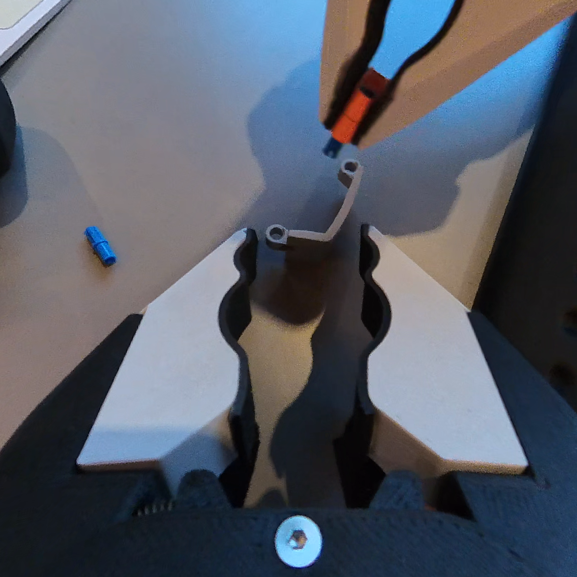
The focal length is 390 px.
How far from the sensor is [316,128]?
16.9 centimetres

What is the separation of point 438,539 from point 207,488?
0.108 feet

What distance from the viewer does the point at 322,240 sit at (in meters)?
0.133

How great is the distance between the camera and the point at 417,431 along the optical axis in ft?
0.221

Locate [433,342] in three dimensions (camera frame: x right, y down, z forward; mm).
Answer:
(32, 11, 84)

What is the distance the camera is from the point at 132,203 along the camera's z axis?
0.157 metres

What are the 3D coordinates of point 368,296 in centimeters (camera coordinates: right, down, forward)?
(2.2, 0.2, 10.4)

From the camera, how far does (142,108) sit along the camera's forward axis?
0.167 metres

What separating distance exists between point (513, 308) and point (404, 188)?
6.5cm

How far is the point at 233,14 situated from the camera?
18.1 centimetres

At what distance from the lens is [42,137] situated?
16.1 cm

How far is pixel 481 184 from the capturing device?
0.549 ft

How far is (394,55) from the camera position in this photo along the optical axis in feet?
0.596

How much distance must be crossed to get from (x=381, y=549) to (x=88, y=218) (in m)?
0.149

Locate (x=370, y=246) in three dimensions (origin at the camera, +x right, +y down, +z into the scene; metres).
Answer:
(0.026, -0.013, 0.118)
